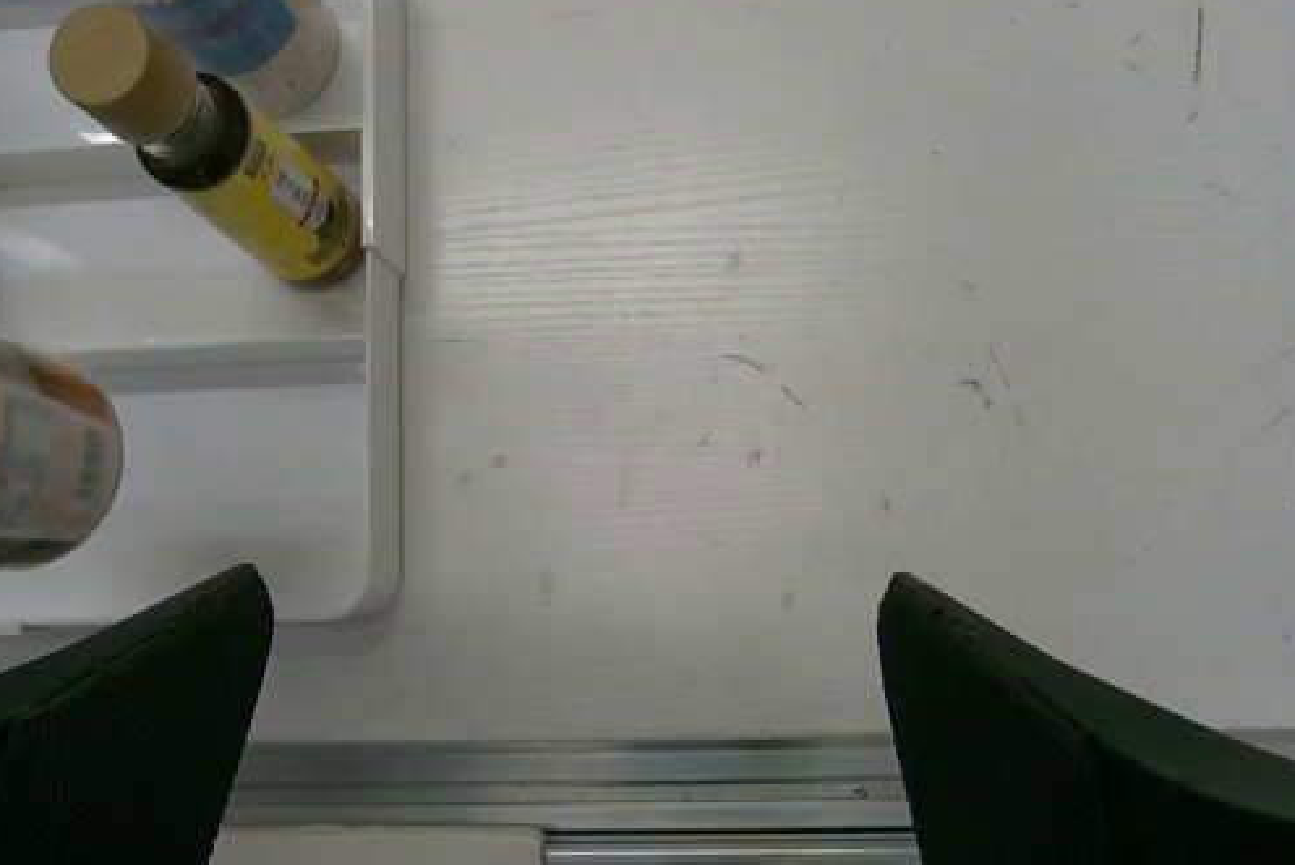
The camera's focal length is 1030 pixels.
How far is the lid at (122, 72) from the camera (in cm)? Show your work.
Physical span ≈ 2.6 cm
Edge pixels: (91, 113), (153, 33)
Span in the image = sqrt((153 - 91)^2 + (113 - 33)^2) = 101 px
Distance = focal length * physical span / span in the image = 1030 * 2.6 / 101 = 26.5 cm
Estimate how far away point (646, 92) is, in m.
0.403
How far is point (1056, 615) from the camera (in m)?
0.370
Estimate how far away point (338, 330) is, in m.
0.404
